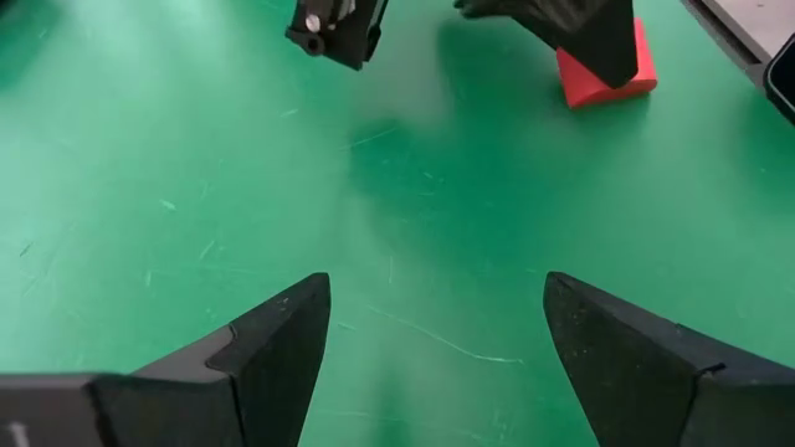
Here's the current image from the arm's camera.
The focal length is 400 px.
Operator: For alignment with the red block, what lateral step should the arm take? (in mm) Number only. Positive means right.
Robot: 70
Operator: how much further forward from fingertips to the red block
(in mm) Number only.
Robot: 87
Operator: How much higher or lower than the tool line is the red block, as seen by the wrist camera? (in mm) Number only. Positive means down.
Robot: -52
